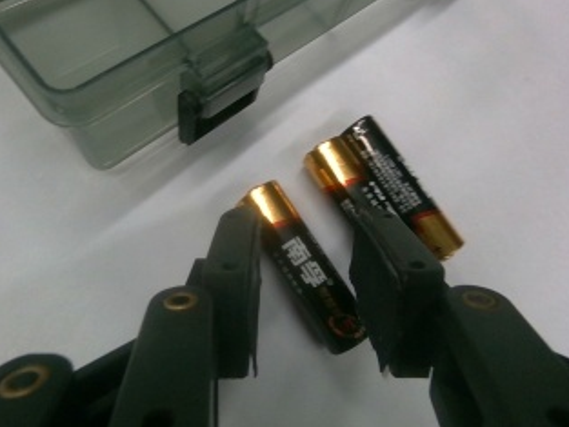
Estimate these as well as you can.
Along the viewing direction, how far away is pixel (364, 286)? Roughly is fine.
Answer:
9 centimetres
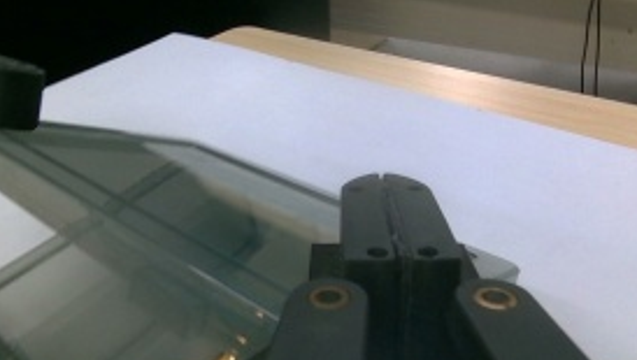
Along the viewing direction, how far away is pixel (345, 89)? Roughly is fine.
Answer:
44 centimetres
